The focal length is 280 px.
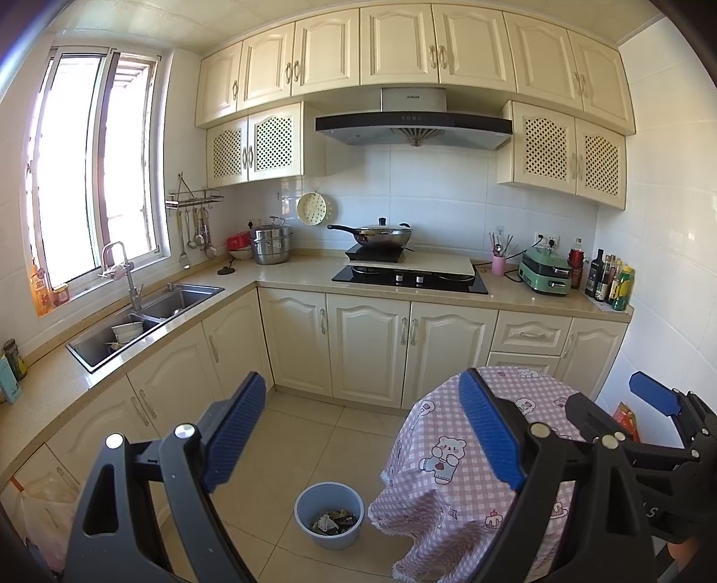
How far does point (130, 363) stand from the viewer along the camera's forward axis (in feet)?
2.153

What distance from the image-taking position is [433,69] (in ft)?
2.961

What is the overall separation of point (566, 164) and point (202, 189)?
2.179m

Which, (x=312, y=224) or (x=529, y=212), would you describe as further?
(x=312, y=224)

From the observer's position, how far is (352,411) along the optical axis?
61.33 inches

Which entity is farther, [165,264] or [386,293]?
[165,264]

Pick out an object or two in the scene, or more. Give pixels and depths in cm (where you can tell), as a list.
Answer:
- hob [410, 280]: 130.2 cm
- L-shaped counter [296, 276]: 145.3 cm
- hood [415, 123]: 98.9 cm
- sink [148, 314]
- wok [381, 233]: 135.4 cm
- tiled floor [309, 444]: 131.8 cm

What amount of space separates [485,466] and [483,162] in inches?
61.13

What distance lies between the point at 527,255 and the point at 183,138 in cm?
216.6

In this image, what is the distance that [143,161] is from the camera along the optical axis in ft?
3.607

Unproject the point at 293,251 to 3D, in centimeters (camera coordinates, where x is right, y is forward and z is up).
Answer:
(-48.4, 190.8, 34.0)

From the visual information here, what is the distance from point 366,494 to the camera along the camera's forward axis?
1026 millimetres

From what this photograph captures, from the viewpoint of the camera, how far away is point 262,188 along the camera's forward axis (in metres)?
1.798

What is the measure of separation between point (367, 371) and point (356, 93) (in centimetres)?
146.3

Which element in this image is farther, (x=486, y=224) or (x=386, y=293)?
(x=486, y=224)

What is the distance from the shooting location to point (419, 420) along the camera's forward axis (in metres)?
0.624

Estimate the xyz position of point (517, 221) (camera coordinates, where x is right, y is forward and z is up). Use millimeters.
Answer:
(953, 1443, 477)

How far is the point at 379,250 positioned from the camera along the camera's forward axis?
1409mm
